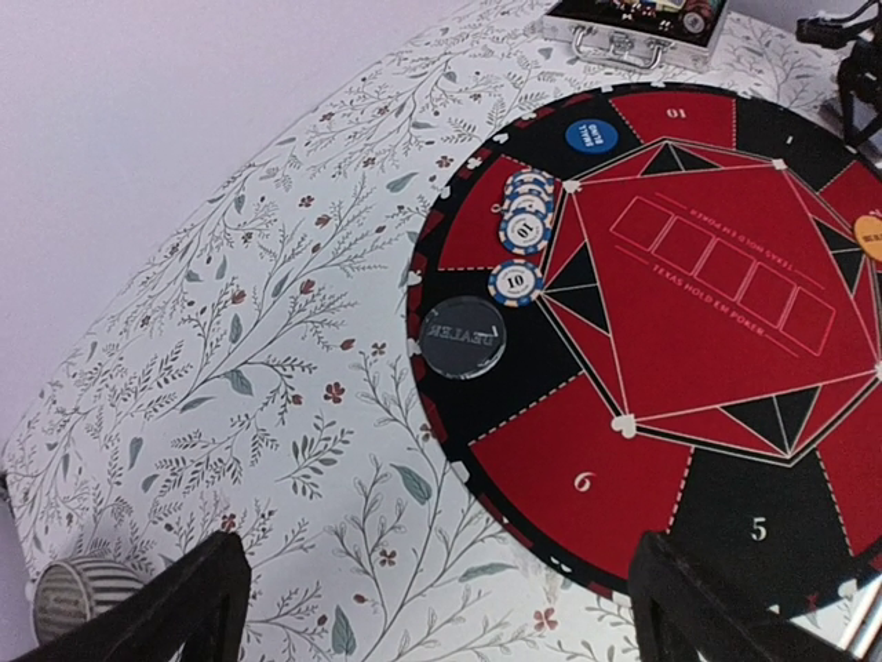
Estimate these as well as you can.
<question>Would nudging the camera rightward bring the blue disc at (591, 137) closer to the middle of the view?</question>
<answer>Yes.</answer>
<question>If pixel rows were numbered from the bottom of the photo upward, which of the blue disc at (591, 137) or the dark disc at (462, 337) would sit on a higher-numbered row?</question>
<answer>The blue disc.</answer>
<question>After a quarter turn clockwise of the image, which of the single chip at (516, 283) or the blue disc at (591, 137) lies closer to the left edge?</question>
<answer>The single chip.</answer>
